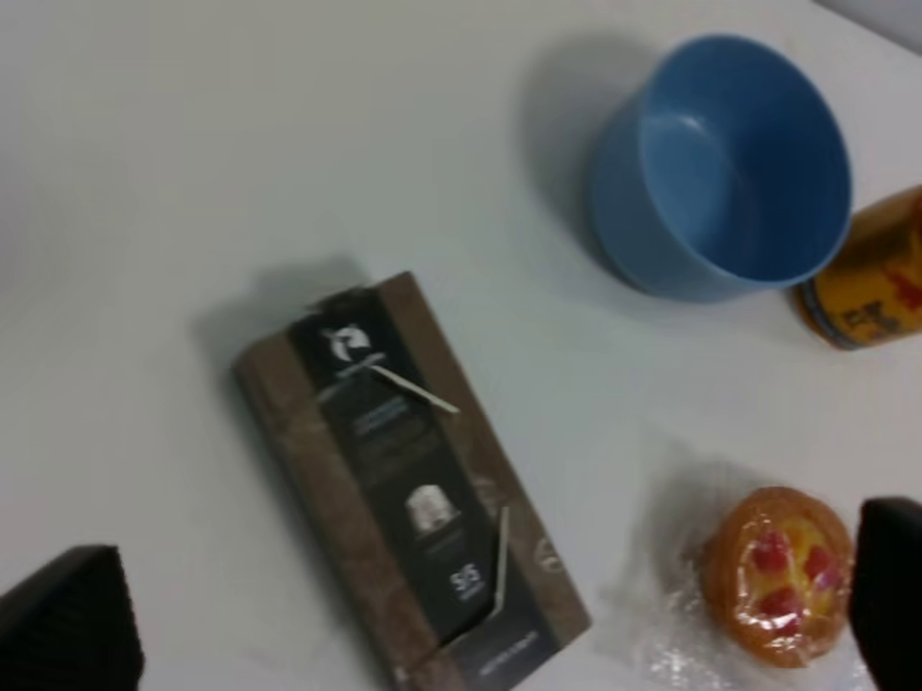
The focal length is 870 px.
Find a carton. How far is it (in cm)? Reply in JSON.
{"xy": [411, 482], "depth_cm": 28.8}
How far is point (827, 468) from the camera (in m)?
0.401
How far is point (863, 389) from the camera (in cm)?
42.3
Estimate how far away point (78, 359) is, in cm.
28.1
